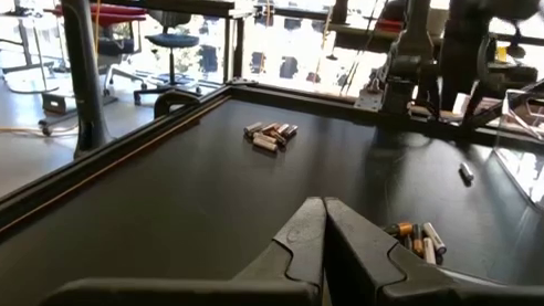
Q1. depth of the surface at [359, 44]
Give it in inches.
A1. About 43.9 in.

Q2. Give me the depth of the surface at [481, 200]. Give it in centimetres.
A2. Around 47.1 cm.

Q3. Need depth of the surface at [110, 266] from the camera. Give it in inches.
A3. It's 12.4 in away.

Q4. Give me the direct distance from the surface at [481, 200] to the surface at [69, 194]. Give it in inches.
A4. Just about 20.3 in.

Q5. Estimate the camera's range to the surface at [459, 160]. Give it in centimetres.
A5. Looks like 58.4 cm.

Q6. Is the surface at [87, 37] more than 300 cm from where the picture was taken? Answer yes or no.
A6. No.

